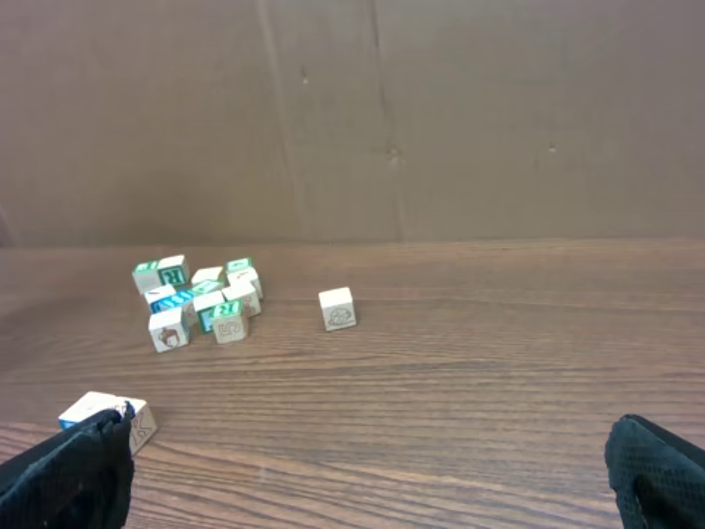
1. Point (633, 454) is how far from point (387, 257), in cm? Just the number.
52.5
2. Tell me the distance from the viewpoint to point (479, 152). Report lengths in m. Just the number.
0.569
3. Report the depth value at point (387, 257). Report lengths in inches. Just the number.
23.9
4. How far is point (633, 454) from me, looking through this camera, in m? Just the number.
0.084
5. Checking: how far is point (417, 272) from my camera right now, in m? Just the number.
0.559
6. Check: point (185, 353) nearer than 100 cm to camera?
Yes
